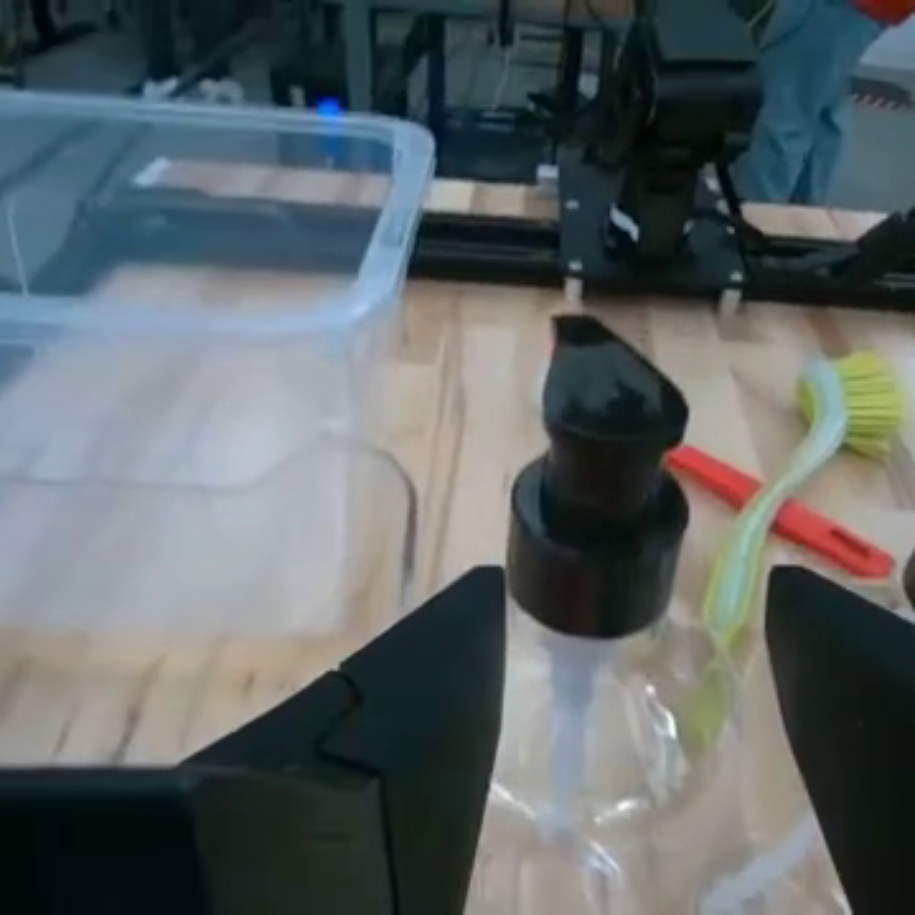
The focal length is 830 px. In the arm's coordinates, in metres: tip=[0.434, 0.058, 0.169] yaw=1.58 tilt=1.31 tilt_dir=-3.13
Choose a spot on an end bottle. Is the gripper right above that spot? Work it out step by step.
End bottle: at (588, 634)
Going straight down, the gripper lands: below the picture
Gap right in the picture ≈ -0.007 m
Gap up in the picture ≈ 0.019 m
Picture right, in the arm's axes = (cos(yaw), sin(yaw)) = (cos(1.58), sin(1.58)) = (-0.009, 1.000)
Picture up, in the arm's axes = (-sin(yaw), cos(yaw)) = (-1.000, -0.009)
Move = gap right * picture right + gap up * picture up = -0.007 * (-0.009, 1.000) + 0.019 * (-1.000, -0.009) = (-0.019, -0.007) m
New position = tip + move = (0.434, 0.058) + (-0.019, -0.007) = (0.415, 0.051) m
Length of the move = sqrt((-0.019)^2 + (-0.007)^2) = 0.02025 m
Lined up (within 0.02 m)? 0.02025 >= 0.02, so no
